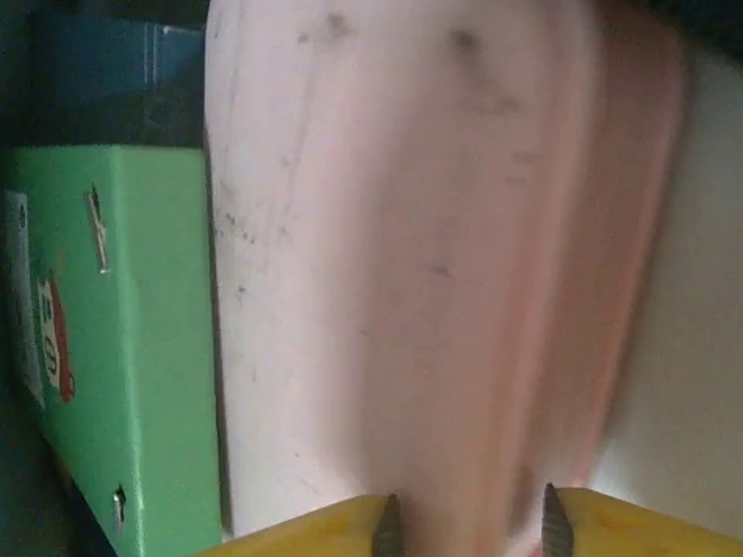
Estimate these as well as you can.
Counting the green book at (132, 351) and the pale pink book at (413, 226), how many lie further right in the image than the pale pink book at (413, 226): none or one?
none
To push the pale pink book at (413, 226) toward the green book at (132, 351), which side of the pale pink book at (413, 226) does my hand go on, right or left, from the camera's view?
right
